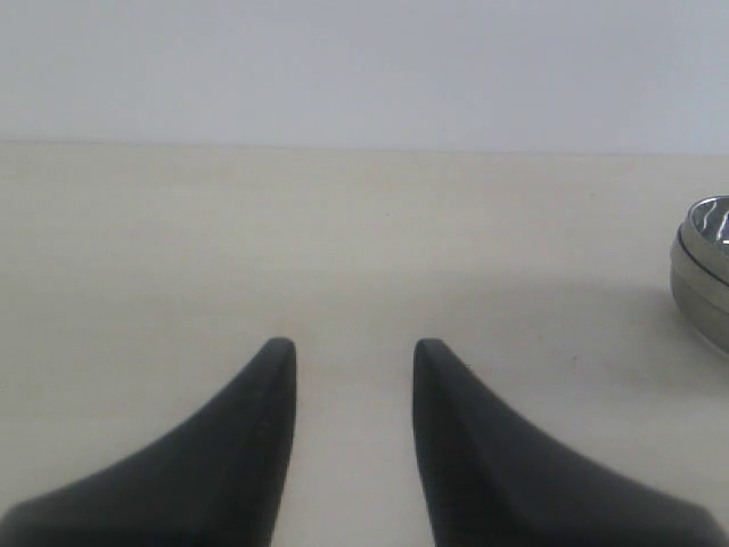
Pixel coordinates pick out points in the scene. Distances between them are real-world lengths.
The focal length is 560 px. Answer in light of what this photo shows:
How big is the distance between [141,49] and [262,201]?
22.1cm

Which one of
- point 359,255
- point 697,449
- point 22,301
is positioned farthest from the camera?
point 359,255

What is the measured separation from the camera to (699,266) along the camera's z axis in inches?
14.61

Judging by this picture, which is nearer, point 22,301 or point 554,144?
point 22,301

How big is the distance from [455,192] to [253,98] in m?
0.26

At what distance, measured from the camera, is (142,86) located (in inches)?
25.08

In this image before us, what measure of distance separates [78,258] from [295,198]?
0.681 feet

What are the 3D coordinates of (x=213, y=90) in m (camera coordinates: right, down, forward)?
(-0.170, -0.180, 0.643)

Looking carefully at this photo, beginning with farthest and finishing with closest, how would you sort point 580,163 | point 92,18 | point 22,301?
point 580,163
point 92,18
point 22,301

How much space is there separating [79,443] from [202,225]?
0.797ft

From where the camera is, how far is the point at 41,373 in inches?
14.14

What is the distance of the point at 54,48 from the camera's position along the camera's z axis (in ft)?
2.01

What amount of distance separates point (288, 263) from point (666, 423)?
0.29 metres

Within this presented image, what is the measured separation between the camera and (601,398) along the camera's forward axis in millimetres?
361

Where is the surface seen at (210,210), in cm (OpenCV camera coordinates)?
(-14.8, -3.7, 54.7)

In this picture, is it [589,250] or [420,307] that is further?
[589,250]

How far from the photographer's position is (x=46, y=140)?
67.0 centimetres

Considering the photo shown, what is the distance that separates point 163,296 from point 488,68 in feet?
1.42

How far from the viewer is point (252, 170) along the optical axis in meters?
0.63

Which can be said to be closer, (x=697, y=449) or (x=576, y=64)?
(x=697, y=449)

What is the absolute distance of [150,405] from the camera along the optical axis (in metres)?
0.34

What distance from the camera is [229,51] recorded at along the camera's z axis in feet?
2.03

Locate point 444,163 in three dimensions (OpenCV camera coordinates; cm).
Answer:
(9.8, -10.1, 66.7)
